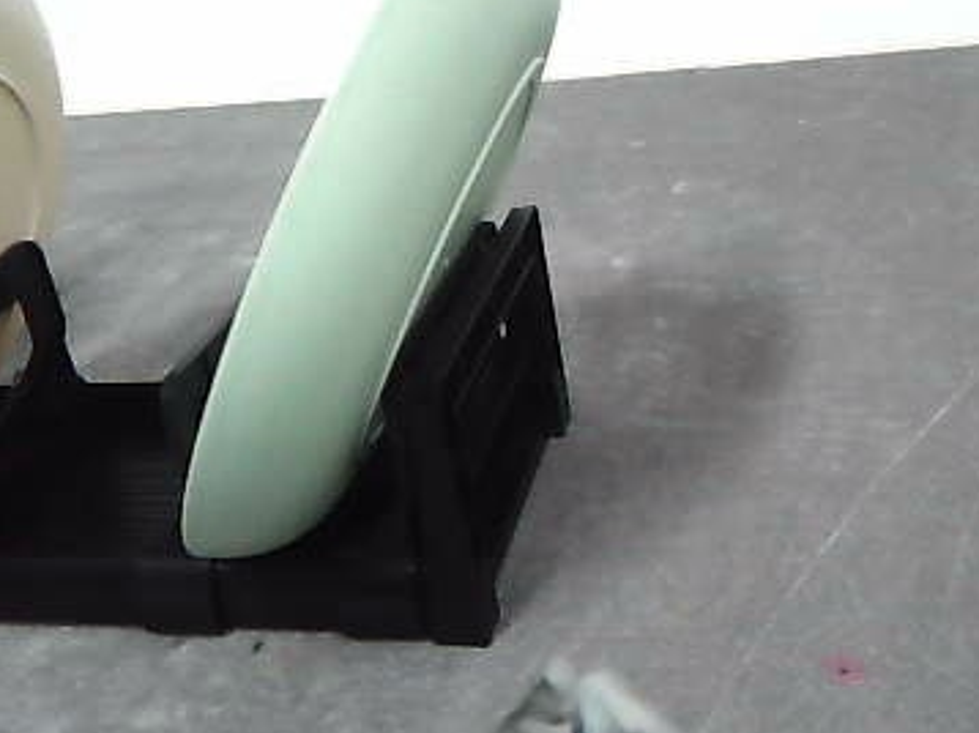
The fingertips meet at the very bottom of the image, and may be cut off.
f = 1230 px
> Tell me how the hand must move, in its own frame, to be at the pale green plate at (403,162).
You'd move 3.5 cm to the left, 4.0 cm up and 13.6 cm forward.
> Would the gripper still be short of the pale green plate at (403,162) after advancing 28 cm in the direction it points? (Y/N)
N
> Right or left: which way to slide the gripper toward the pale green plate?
Left, that's it.
